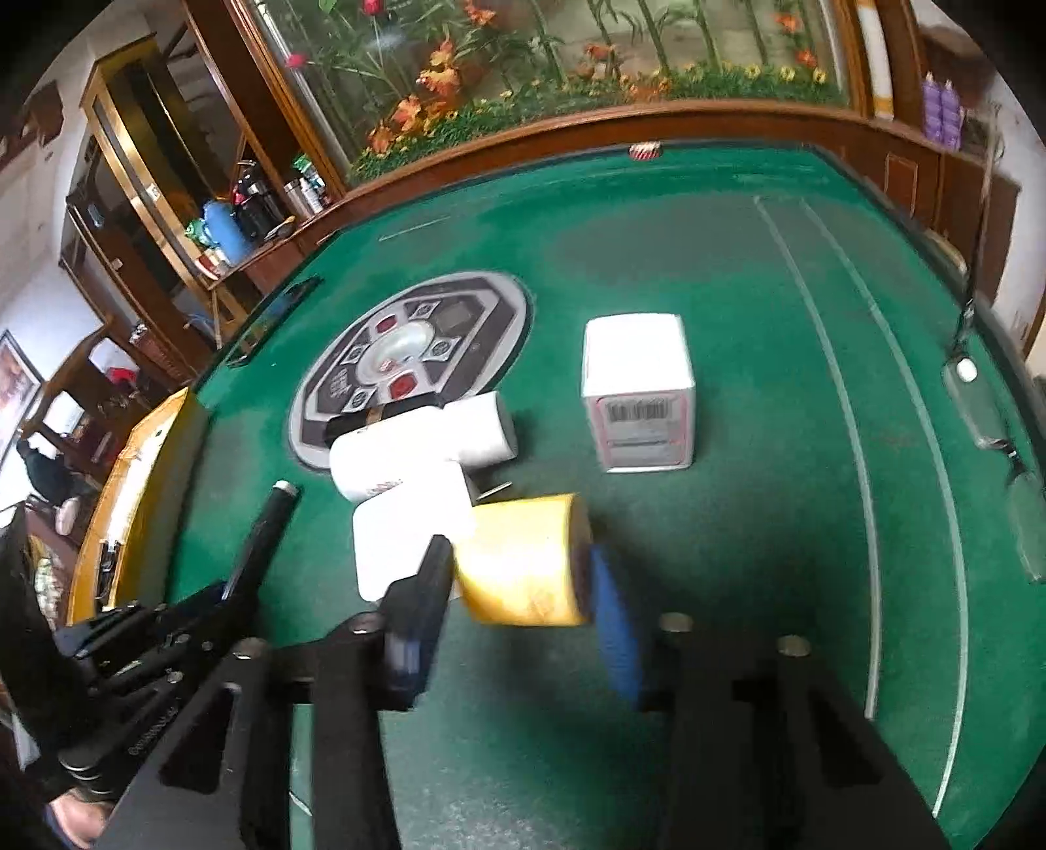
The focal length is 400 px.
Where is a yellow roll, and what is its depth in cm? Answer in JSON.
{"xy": [524, 561], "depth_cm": 10.3}
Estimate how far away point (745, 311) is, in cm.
18.3
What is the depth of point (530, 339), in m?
0.221
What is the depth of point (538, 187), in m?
0.403
